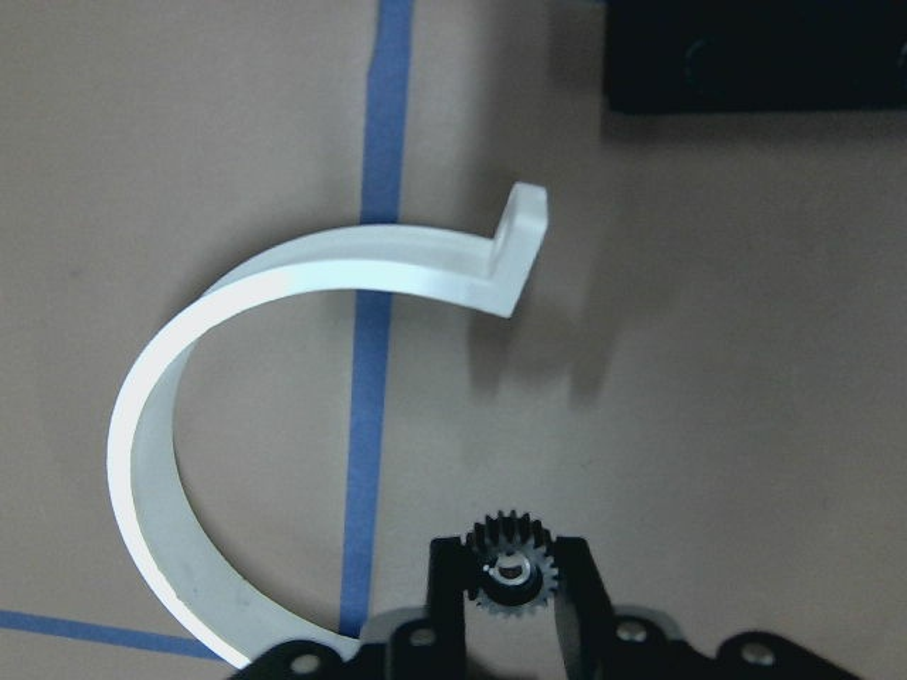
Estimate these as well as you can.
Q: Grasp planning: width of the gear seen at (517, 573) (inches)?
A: 0.6 inches
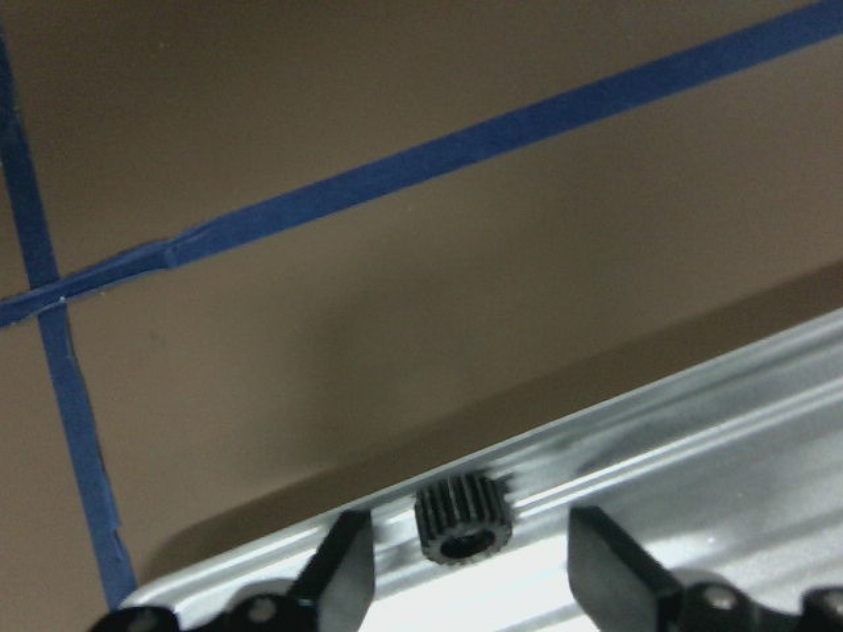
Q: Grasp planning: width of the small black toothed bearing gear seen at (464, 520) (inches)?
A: 0.9 inches
